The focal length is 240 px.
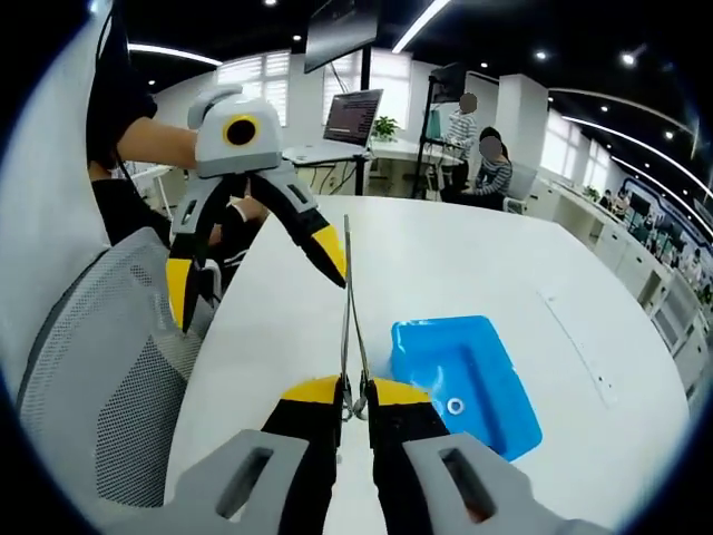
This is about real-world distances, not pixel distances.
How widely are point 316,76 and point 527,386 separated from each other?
4708mm

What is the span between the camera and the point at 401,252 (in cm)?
45.4

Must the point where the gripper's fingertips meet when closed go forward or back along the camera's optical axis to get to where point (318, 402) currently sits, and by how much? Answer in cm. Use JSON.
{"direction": "back", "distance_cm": 4.6}

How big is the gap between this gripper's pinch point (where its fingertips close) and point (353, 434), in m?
0.111

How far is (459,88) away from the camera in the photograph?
1.194 meters

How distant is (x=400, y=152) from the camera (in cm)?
190.8

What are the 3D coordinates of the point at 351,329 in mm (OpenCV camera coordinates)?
(-9, 74, 295)

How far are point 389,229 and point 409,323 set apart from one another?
33.6 cm

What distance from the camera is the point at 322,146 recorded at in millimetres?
834

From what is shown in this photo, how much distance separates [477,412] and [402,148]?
93.83 inches

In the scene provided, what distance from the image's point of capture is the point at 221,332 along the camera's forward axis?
264mm

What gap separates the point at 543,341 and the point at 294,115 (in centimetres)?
460.7

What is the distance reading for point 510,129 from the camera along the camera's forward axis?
282.8cm

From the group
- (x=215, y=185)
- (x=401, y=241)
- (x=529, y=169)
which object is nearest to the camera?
(x=215, y=185)

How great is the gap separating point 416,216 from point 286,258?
37.1 centimetres

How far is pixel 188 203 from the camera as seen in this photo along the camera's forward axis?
0.144 metres

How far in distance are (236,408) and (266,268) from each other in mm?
246

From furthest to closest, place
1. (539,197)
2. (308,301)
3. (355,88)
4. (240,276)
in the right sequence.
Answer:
(355,88) → (539,197) → (240,276) → (308,301)

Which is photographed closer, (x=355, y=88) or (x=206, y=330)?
(x=206, y=330)

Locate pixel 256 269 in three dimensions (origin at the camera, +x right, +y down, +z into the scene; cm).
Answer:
(-17.5, -0.4, 37.9)

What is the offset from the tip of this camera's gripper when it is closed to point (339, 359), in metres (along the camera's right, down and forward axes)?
(-0.026, 0.039, 0.130)

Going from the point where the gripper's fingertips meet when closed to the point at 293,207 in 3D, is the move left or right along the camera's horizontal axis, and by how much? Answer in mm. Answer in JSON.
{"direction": "left", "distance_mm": 56}

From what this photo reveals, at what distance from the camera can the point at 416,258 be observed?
44.2 cm

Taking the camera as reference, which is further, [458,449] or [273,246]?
[273,246]

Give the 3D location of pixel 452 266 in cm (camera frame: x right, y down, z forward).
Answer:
(18.1, -0.9, 42.6)

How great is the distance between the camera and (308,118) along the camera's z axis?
354.8 centimetres

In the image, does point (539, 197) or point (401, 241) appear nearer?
point (401, 241)
